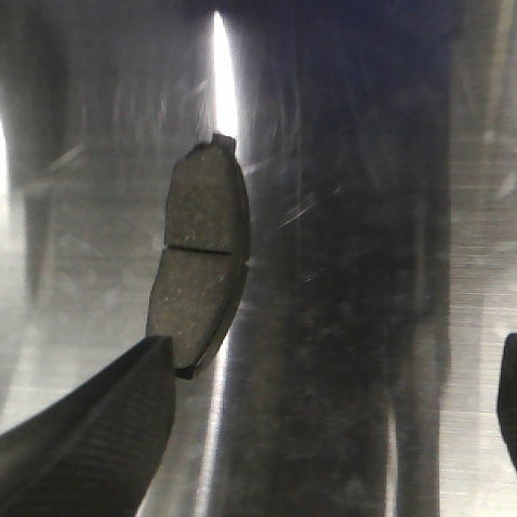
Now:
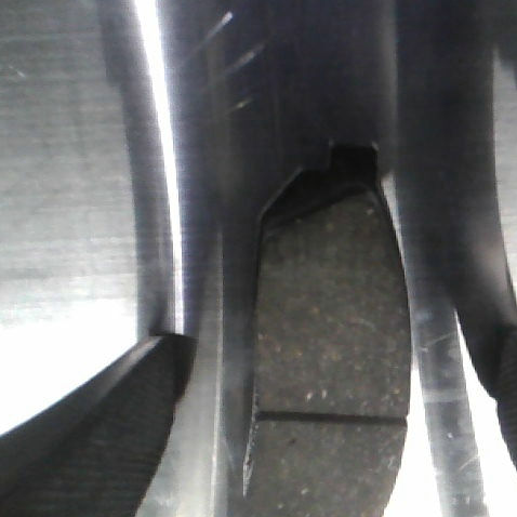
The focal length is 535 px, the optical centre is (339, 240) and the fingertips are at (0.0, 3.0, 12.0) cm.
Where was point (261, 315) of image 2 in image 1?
[170, 196]
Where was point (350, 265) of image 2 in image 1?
[210, 176]
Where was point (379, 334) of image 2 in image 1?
[219, 208]
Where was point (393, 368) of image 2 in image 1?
[225, 225]
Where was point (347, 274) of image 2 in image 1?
[208, 180]
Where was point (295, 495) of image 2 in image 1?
[175, 293]
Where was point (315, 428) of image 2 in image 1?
[188, 255]
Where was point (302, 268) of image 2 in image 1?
[190, 176]
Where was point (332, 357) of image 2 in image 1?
[198, 218]
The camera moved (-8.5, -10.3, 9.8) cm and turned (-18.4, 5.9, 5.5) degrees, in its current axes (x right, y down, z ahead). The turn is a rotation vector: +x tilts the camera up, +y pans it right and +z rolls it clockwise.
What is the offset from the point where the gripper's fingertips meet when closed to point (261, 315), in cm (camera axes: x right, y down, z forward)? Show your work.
Match in image 1: (170, 196)
Lens distortion: small
Without the rotation = (170, 196) rotated by (18.4, -5.9, -5.5) degrees = (77, 28)
Shift in y = 28 - 315 = -287 px
Pixels from centre = 28 - 240 = -212 px
Depth = (focal length * move down - pixels from centre * move ahead) / shift = (535 * (-10.3) - (-212) * 9.8) / (-287) = (-5510.5 - (-2077.6)) / (-287) = -3432.9 / (-287) = 12.0 cm
Right of the camera = (x - centre x) * depth / focal length = (261 - 339) * 12.0 / 535 = -1.7 cm
Down from the camera = (y - centre y) * depth / focal length = (315 - 240) * 12.0 / 535 = 1.7 cm
Offset = (right, down, depth) - fingertips = (-1.7, 1.7, 12.0) - (0.0, 3.0, 12.0) = (-1.7, -1.3, 0.0) cm
If I closed now, would that point be between the fingertips? maybe
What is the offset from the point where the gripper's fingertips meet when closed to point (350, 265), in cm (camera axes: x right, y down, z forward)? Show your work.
Match in image 1: (210, 176)
Lens distortion: small
Without the rotation = (210, 176) rotated by (18.4, -5.9, -5.5) degrees = (119, 1)
Shift in y = 1 - 265 = -264 px
Pixels from centre = 1 - 240 = -239 px
Depth = (focal length * move down - pixels from centre * move ahead) / shift = (535 * (-10.3) - (-239) * 9.8) / (-264) = (-5510.5 - (-2342.2)) / (-264) = -3168.3 / (-264) = 12.0 cm
Right of the camera = (x - centre x) * depth / focal length = (350 - 339) * 12.0 / 535 = 0.2 cm
Down from the camera = (y - centre y) * depth / focal length = (265 - 240) * 12.0 / 535 = 0.6 cm
Offset = (right, down, depth) - fingertips = (0.2, 0.6, 12.0) - (0.0, 3.0, 12.0) = (0.2, -2.4, 0.0) cm
If I closed now, would that point be between the fingertips? no
